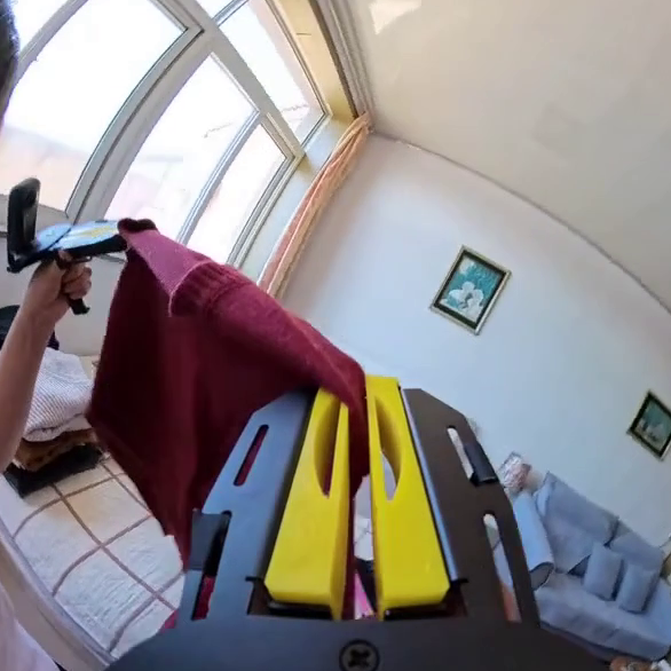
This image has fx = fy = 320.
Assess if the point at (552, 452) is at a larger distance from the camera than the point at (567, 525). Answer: yes
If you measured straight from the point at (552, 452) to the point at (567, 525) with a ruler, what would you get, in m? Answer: 0.65 m
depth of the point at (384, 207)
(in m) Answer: 2.82 m
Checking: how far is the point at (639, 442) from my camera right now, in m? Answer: 2.06 m
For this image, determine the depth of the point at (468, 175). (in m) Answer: 2.68 m
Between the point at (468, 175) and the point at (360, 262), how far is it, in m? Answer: 1.31 m
